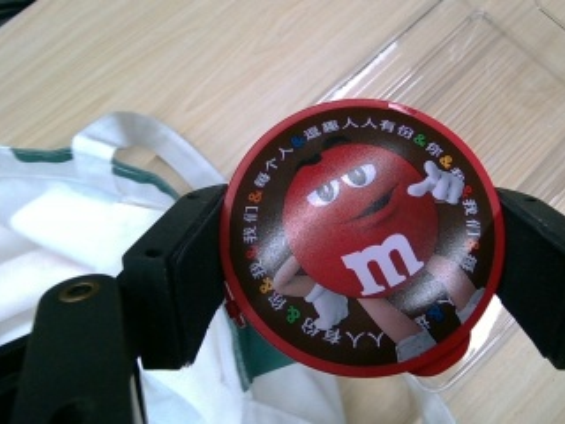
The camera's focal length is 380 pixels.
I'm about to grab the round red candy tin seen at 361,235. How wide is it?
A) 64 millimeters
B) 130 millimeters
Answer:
A
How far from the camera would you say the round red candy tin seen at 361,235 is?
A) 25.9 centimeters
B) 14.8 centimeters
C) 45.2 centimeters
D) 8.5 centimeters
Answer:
D
